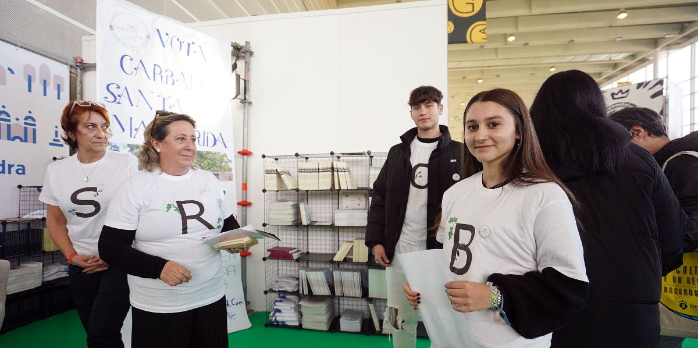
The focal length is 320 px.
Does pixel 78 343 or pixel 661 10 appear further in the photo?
pixel 661 10

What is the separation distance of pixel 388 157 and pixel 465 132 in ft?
4.21

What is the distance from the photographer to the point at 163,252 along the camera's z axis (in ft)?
4.89

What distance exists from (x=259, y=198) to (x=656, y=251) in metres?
3.36

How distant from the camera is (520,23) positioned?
7.56 metres

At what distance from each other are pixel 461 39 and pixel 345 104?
5.44 feet

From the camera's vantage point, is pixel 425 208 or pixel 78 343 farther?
pixel 78 343

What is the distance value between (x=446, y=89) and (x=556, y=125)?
2.30m

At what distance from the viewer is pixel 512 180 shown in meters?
1.03

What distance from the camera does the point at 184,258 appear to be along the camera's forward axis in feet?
4.97

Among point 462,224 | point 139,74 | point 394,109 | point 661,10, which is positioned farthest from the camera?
point 661,10

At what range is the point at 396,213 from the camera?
84.6 inches

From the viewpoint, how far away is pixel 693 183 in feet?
4.90

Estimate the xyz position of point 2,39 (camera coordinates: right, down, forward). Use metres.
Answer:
(-3.23, -1.26, 3.02)

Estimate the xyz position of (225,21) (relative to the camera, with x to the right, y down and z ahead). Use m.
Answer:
(-1.44, -1.79, 3.79)

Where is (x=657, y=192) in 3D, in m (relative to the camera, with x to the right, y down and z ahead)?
(1.05, 0.06, 1.10)

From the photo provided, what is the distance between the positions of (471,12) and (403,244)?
3204 mm

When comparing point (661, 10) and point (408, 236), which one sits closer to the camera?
point (408, 236)

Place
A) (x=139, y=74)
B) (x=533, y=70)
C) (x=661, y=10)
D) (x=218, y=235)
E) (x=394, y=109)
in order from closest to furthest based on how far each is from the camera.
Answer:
(x=218, y=235)
(x=139, y=74)
(x=394, y=109)
(x=661, y=10)
(x=533, y=70)

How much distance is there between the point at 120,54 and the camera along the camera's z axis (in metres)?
2.50

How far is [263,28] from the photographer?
3740 mm

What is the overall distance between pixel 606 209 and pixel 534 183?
34 centimetres

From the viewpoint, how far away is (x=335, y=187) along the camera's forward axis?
327 centimetres
